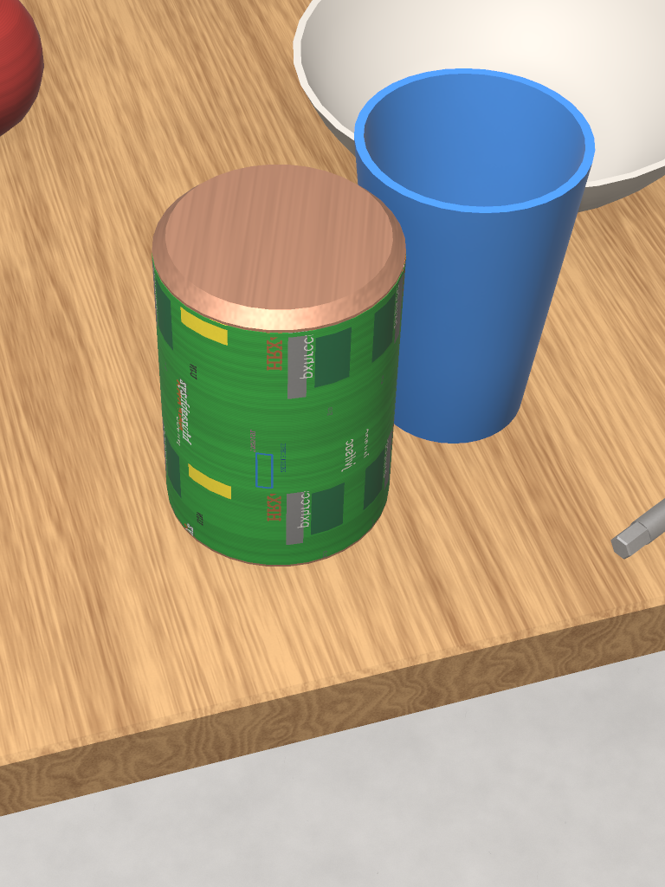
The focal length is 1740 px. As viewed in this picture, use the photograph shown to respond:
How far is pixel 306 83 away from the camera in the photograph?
2.184ft

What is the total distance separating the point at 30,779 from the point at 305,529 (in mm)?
112

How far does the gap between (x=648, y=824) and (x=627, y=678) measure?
143 mm

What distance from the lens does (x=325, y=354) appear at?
0.491 m

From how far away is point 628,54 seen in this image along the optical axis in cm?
73.0

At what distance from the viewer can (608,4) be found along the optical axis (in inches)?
28.98

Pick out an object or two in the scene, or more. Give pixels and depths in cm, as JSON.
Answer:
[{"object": "cup", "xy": [473, 252], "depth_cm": 52.5}]

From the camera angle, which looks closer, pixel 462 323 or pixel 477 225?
pixel 477 225

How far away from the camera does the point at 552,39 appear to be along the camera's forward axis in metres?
0.745

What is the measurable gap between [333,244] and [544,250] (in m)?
0.074

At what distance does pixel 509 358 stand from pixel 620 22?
0.757ft

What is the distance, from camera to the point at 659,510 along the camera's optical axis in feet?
1.836

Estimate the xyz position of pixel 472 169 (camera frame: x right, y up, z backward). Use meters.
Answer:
(0.047, 0.092, -0.585)

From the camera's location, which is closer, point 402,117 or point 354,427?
point 354,427

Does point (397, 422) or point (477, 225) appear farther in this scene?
point (397, 422)

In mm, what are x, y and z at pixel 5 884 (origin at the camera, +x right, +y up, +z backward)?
(-252, -340, -1337)

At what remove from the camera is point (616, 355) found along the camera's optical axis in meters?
0.632

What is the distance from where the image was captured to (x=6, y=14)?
67.4 centimetres
